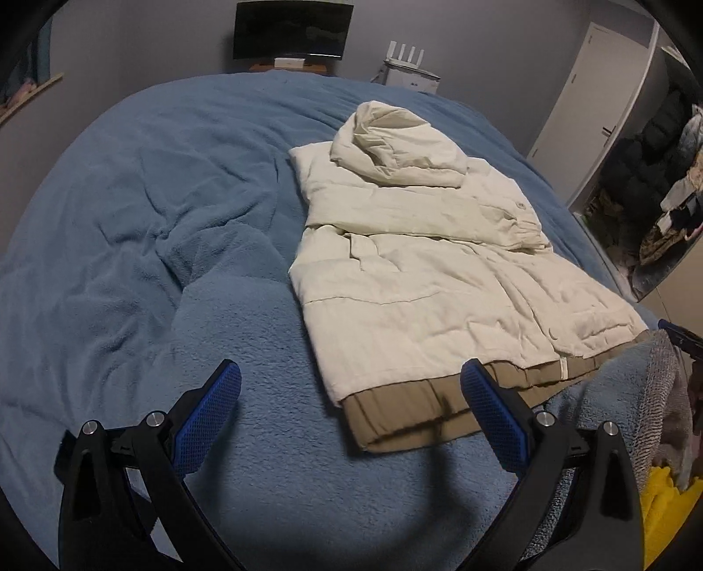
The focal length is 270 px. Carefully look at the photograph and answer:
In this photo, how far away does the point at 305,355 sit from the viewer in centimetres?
14.2

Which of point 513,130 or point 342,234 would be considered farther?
point 513,130

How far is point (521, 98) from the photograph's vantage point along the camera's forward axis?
1.575m

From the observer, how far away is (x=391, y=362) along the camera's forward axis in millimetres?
125

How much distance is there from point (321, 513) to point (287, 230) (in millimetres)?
349

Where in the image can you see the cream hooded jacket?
[422, 264]

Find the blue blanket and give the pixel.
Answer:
[132,220]

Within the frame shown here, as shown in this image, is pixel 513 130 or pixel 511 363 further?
pixel 513 130

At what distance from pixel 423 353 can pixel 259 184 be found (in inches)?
15.84

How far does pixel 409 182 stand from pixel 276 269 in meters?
0.286

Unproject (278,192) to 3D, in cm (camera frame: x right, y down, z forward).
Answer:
(-12.1, -15.4, 41.4)

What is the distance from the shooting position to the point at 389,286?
0.174 meters

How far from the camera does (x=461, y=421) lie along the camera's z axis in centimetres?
11.7

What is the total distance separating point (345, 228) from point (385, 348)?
26.2 cm

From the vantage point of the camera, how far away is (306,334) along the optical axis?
15.2cm

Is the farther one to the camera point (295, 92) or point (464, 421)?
point (295, 92)

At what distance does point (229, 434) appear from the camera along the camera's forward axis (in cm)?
10.3

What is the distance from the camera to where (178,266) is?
0.286 meters

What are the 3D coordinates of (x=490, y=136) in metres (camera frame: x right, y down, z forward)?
(0.489, -0.529, 0.751)
